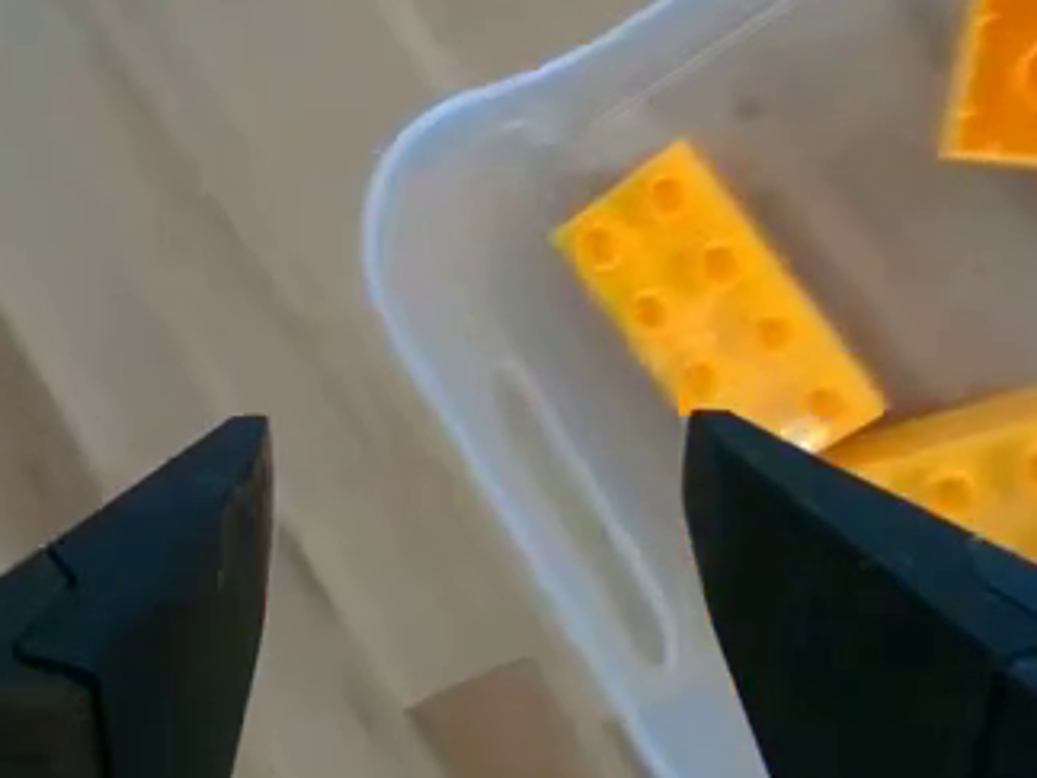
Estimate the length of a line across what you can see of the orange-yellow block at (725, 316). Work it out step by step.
Actual size ≈ 3.2 cm
Edge pixels: (651, 373), (786, 270)
Apparent size = √((786 − 651)² + (373 − 270)²) = 170 px
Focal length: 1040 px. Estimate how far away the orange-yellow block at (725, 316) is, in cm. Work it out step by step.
Depth = focal length × actual size ÷ apparent size = 1040 × 3.2 ÷ 170 = 19.6 cm
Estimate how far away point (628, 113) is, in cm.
22.6
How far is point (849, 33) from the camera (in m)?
0.207
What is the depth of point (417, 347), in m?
0.249
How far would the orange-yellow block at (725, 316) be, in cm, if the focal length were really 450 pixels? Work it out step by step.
Depth = focal length × actual size ÷ apparent size = 450 × 3.2 ÷ 170 = 8.5 cm
